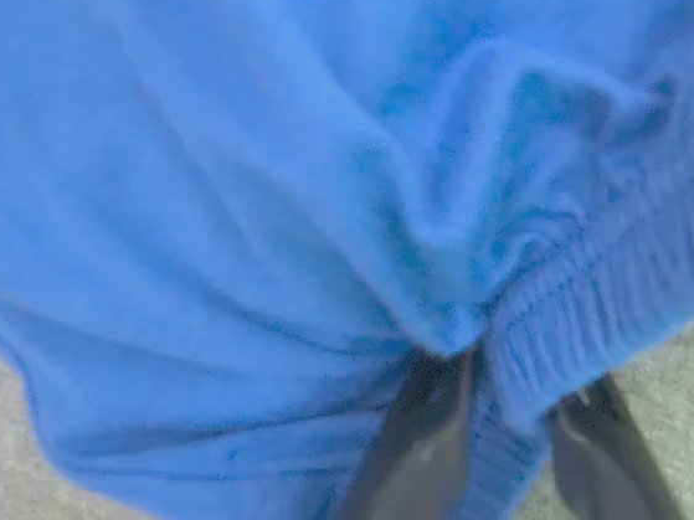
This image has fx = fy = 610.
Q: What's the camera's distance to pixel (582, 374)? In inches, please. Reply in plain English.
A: Seen from the camera, pixel (582, 374) lies at a depth of 3.1 in.
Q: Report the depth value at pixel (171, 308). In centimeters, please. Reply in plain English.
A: Looking through the camera, pixel (171, 308) is about 10.9 cm away.
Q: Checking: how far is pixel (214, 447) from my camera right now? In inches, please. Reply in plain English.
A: The z-distance from the camera to pixel (214, 447) is 4.3 in.
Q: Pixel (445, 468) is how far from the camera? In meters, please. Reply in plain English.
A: Pixel (445, 468) appears at a camera distance of 0.072 m.
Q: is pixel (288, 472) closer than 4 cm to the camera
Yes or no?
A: No.
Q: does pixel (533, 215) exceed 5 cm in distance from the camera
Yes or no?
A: Yes.
